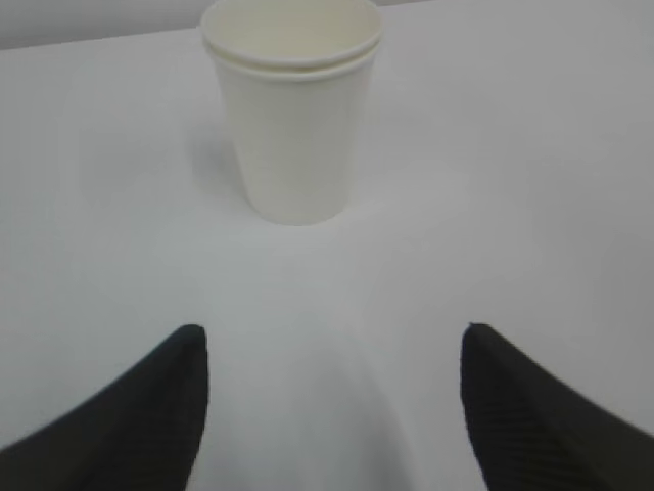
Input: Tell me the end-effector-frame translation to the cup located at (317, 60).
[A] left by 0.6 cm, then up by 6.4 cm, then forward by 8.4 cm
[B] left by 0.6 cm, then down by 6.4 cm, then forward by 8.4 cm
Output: A
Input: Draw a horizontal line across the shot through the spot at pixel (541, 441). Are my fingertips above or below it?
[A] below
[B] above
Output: B
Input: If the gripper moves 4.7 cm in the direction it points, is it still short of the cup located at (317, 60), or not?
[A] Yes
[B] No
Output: A
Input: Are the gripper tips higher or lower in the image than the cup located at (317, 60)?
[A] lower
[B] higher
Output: A
